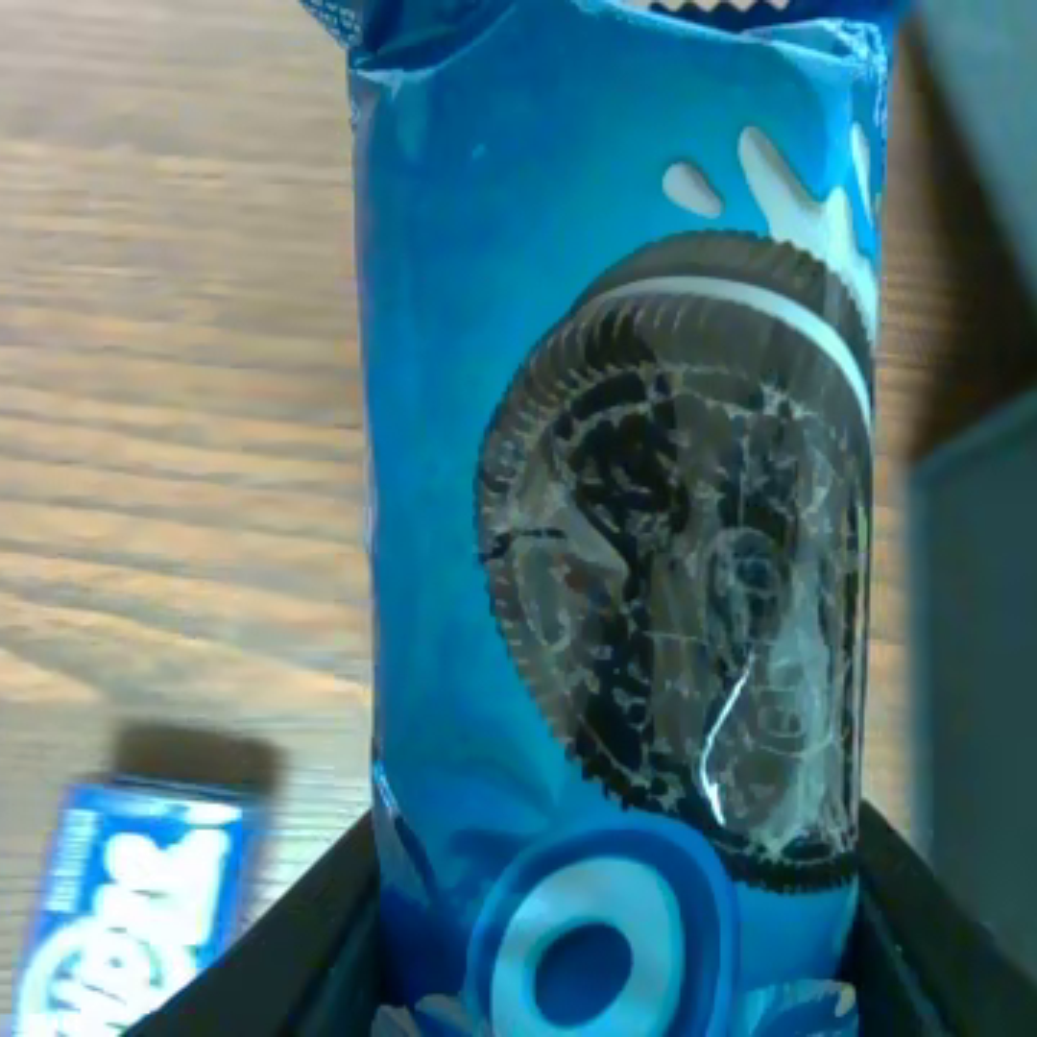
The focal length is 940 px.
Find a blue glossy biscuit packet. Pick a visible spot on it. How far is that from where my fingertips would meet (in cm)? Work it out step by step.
Where the fingertips would meet: pixel (608, 849), depth ≈ 9.5 cm
Blue glossy biscuit packet: pixel (620, 156), depth ≈ 6.0 cm
Forward = object depth - fingertip depth = 6.0 - 9.5 = -3.5 cm
Right of the fingertips ≈ 0.1 cm
Down from the fingertips ≈ -5.7 cm
Straight-line distance = √(forward² + right² + down²) = √((-3.5)² + 0.1² + (-5.7)²) = 6.7 cm
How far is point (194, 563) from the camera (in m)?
0.227
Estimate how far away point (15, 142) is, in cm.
24.0
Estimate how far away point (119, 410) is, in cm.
23.1
